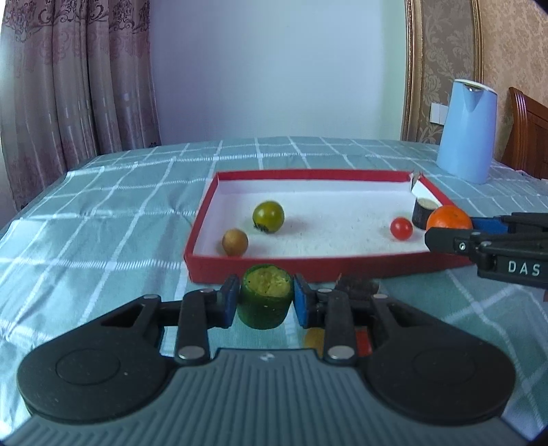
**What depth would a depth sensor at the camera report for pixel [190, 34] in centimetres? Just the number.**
97.6

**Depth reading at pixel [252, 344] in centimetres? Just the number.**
17.0

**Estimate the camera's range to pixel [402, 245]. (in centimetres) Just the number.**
26.6

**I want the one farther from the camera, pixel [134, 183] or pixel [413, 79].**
pixel [413, 79]

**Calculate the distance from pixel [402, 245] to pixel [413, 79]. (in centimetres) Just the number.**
94.2

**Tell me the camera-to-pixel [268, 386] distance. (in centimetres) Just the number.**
4.9

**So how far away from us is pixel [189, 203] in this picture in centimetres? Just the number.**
35.5

